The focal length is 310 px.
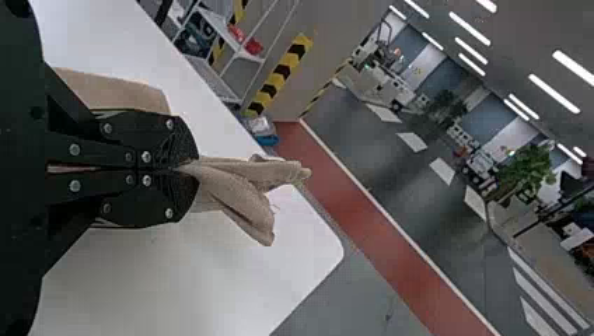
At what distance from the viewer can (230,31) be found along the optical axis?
7.297ft

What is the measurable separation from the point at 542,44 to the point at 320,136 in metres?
4.42

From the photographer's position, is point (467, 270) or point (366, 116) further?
point (366, 116)

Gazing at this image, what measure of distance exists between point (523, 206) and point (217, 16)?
9.19 meters

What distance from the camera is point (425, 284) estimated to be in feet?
7.93

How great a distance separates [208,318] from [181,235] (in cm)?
9.8

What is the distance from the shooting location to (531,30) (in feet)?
15.85

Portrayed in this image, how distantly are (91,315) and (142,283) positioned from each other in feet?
0.15

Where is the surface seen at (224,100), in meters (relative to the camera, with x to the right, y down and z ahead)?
(-0.599, -0.521, 2.375)

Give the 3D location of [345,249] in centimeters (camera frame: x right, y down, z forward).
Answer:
(29.6, 56.3, 205.5)

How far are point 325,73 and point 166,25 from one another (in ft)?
4.94

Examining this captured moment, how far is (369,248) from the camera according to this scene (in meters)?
2.28

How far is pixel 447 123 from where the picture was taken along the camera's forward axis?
415.33 inches

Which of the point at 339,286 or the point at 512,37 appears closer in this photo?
the point at 339,286

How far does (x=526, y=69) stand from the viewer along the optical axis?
658.0 centimetres

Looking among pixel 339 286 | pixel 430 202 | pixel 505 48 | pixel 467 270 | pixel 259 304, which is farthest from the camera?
pixel 505 48

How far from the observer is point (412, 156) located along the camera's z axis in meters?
5.77

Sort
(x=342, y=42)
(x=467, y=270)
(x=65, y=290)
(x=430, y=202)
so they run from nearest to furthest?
(x=65, y=290), (x=342, y=42), (x=467, y=270), (x=430, y=202)

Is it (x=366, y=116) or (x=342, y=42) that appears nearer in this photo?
(x=342, y=42)

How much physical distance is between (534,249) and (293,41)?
270.63 inches

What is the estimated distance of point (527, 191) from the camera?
7567mm

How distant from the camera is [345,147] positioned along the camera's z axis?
3650mm

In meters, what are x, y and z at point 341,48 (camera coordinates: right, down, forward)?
(0.345, -1.034, 2.647)
